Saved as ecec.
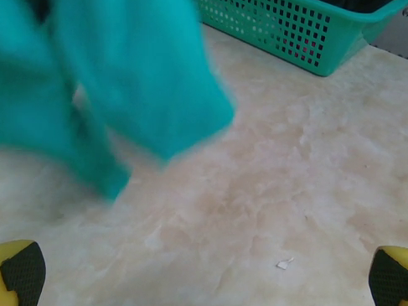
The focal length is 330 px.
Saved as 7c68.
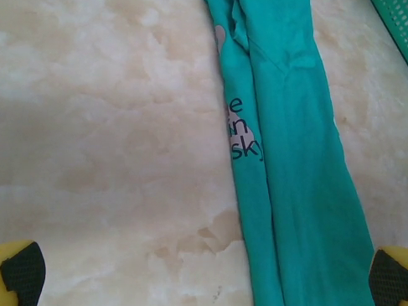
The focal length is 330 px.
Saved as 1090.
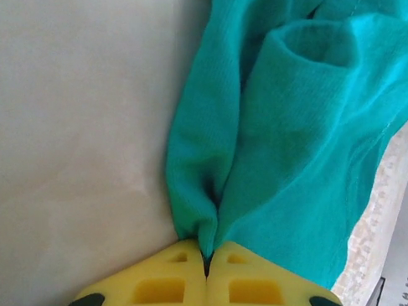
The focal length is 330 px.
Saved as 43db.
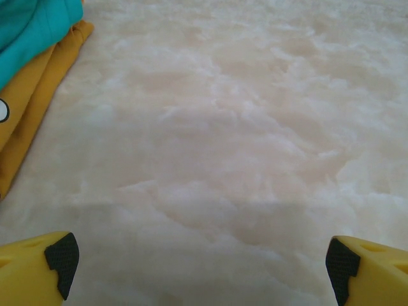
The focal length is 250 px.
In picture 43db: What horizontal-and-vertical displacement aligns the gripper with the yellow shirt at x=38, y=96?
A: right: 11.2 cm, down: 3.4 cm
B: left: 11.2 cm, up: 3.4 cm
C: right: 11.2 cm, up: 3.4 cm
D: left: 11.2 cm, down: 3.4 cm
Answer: B: left: 11.2 cm, up: 3.4 cm
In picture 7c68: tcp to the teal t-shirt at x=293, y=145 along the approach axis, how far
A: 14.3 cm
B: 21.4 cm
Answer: B: 21.4 cm
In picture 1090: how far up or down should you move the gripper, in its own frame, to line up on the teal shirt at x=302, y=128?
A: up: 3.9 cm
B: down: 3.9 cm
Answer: A: up: 3.9 cm
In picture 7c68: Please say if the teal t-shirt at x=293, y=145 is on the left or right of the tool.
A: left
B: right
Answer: B: right
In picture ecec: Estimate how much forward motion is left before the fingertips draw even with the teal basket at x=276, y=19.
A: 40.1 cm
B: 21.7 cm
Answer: A: 40.1 cm
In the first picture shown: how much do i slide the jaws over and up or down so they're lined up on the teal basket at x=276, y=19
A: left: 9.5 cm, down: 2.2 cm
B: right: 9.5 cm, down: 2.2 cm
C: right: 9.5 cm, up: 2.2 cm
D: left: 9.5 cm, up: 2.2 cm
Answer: C: right: 9.5 cm, up: 2.2 cm
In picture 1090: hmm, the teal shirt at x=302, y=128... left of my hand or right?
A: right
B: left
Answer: A: right
